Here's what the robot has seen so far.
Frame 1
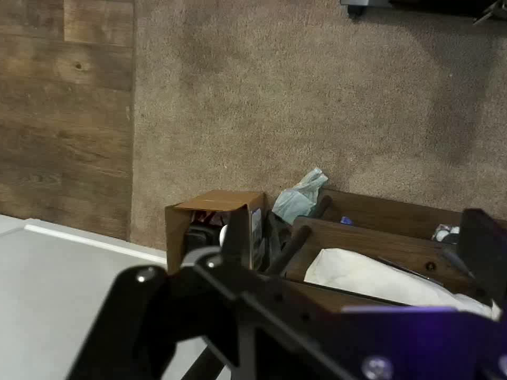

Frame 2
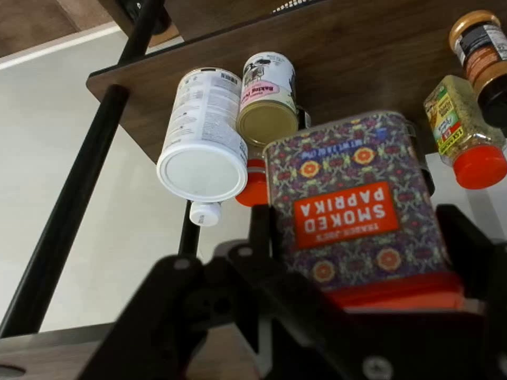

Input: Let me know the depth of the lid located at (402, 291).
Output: 12 cm
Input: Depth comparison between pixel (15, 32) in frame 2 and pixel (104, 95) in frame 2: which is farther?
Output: pixel (15, 32) in frame 2
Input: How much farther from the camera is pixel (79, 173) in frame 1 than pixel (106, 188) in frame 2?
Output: 50 cm
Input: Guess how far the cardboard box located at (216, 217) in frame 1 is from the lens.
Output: 121 cm
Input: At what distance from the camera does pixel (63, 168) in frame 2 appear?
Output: 117 cm
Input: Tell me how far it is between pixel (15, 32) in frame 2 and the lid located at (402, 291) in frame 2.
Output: 194 cm
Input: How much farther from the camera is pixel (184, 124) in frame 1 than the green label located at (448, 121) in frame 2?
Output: 91 cm
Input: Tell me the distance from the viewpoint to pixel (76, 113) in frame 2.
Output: 132 cm
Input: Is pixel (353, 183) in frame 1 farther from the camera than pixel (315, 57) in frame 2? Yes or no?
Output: yes
